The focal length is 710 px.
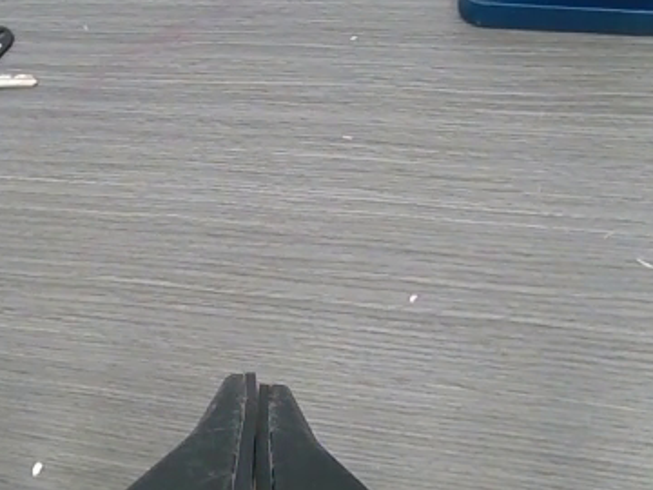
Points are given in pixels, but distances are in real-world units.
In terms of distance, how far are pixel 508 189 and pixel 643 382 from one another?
0.099 meters

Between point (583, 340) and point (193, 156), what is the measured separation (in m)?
0.197

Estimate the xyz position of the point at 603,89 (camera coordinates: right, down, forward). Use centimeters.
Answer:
(12.7, -7.1, 34.7)

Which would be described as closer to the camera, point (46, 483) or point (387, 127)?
point (46, 483)

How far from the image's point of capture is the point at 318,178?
338 millimetres

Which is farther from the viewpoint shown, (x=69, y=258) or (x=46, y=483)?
(x=69, y=258)

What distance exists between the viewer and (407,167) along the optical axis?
336mm

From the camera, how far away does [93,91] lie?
383 millimetres

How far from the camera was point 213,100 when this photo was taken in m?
0.369

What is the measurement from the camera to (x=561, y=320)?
0.955ft

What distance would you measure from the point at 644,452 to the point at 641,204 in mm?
108

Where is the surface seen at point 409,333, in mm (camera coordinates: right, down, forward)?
(34, 37, 294)

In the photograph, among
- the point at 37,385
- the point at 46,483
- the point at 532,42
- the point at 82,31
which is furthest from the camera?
the point at 82,31

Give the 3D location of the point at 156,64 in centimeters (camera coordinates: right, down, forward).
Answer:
(-9.2, -9.7, 38.7)

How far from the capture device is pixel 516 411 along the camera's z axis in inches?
10.77

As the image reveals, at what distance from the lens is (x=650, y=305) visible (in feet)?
0.954

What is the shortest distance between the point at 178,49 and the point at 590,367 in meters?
0.263

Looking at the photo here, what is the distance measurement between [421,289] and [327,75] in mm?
129

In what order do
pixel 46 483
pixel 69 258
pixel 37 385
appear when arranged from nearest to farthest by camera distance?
pixel 46 483
pixel 37 385
pixel 69 258

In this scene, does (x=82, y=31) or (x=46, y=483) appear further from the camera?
(x=82, y=31)

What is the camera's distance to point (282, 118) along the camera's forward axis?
359 mm

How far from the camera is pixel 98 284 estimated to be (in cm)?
32.1

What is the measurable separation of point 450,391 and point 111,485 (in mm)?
141
